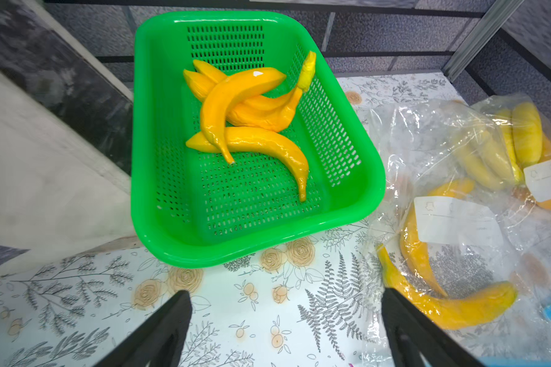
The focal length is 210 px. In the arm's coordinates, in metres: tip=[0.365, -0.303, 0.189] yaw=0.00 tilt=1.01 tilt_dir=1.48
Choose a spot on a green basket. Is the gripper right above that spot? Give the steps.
Green basket: pixel (256, 244)
Going straight down, the gripper lands at: (261, 306)
Error right in the picture ≈ -0.011 m
Error up in the picture ≈ 0.045 m
Picture right, in the arm's axes = (cos(yaw), sin(yaw)) = (cos(0.00), sin(0.00)) = (1.000, 0.000)
Picture up, in the arm's axes = (-sin(yaw), cos(yaw)) = (0.000, 1.000)
Move = error right * picture right + error up * picture up = -0.011 * (1.000, 0.000) + 0.045 * (0.000, 1.000) = (-0.011, 0.045) m
New position = tip + move = (0.365, -0.303) + (-0.011, 0.045) = (0.354, -0.258) m
Distance to move = sqrt((-0.011)^2 + 0.045^2) = 0.046 m
Lined up (within 0.02 m)? 0.046 >= 0.02, so no
